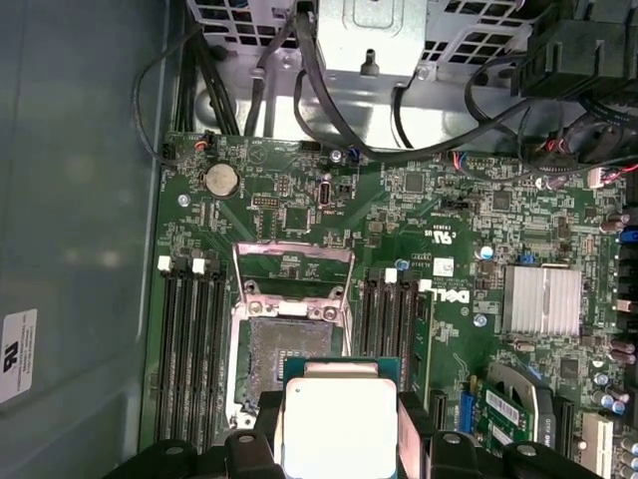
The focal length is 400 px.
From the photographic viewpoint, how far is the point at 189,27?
0.805 ft

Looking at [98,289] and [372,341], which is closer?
[98,289]

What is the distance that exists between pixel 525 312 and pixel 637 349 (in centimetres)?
7.6

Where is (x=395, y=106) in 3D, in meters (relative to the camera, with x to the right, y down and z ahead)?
(0.052, -0.091, 0.261)

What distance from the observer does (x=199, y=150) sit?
252mm

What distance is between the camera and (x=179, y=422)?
0.24 m

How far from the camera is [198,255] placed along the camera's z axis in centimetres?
24.9

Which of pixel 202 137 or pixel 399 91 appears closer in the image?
pixel 202 137

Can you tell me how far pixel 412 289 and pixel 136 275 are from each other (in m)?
0.17

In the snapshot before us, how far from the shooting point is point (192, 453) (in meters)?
0.10

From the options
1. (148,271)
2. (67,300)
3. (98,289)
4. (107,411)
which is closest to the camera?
(67,300)

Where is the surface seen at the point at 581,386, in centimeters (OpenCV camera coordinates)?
(17.3, 9.3, 25.5)

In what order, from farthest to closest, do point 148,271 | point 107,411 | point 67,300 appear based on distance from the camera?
point 148,271 → point 107,411 → point 67,300

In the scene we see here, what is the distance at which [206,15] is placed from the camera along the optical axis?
230 millimetres

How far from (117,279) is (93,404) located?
6.3cm

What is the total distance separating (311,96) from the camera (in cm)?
27.0

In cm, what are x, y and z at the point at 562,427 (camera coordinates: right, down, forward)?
(15.4, 11.5, 24.5)

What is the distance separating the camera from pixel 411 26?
0.17 m

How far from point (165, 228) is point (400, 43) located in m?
0.17

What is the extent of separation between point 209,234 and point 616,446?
29.4 centimetres

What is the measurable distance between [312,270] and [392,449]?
12.5cm

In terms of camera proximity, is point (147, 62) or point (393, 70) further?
point (147, 62)

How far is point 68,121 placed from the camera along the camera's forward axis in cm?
15.9
